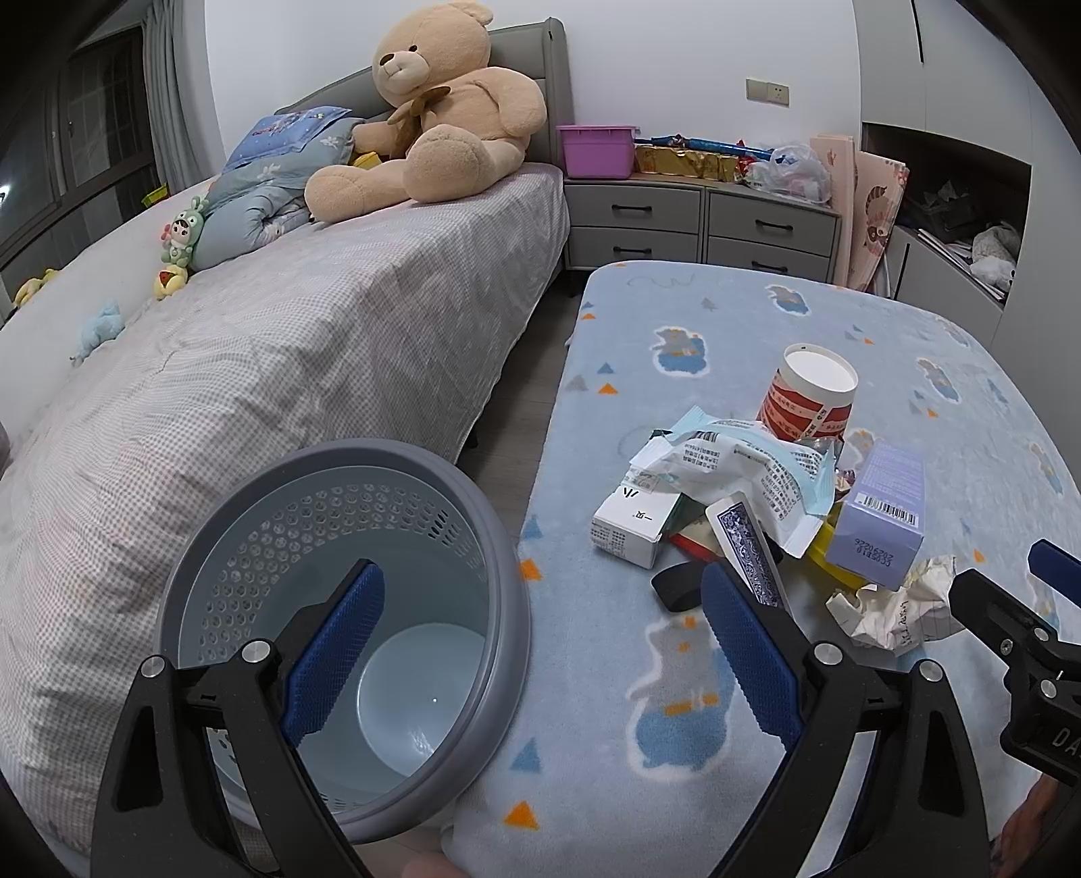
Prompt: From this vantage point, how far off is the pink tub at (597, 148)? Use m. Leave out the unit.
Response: 1.011

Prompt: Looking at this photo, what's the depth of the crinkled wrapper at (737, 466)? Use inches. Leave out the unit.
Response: 7.6

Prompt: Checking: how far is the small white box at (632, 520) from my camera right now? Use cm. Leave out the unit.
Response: 21.0

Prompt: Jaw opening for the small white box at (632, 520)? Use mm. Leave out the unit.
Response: 45

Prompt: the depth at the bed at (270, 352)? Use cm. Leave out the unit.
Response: 36.1

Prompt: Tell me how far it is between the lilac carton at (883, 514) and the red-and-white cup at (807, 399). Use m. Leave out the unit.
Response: 0.092

